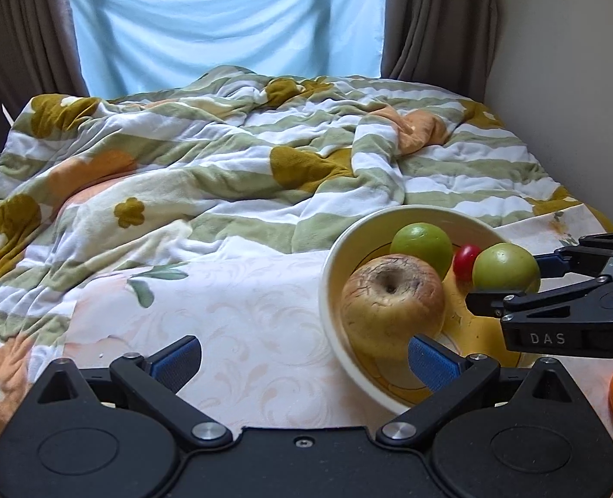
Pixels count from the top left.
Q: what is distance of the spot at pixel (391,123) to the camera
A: The depth of the spot at pixel (391,123) is 28.9 in.
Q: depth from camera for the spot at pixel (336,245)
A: The camera sees the spot at pixel (336,245) at a depth of 9.9 in.
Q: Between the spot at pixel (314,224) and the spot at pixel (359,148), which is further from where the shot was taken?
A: Given the spot at pixel (359,148) and the spot at pixel (314,224), the farther one from the lens is the spot at pixel (359,148).
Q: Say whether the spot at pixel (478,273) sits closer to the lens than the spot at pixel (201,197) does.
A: Yep.
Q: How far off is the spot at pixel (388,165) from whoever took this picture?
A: The camera is separated from the spot at pixel (388,165) by 24.5 in.
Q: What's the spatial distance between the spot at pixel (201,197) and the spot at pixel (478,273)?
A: The 3D distance between the spot at pixel (201,197) and the spot at pixel (478,273) comes to 20.6 in.
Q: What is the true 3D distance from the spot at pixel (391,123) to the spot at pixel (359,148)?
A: Taking depth into account, the spot at pixel (391,123) and the spot at pixel (359,148) are 6.4 in apart.
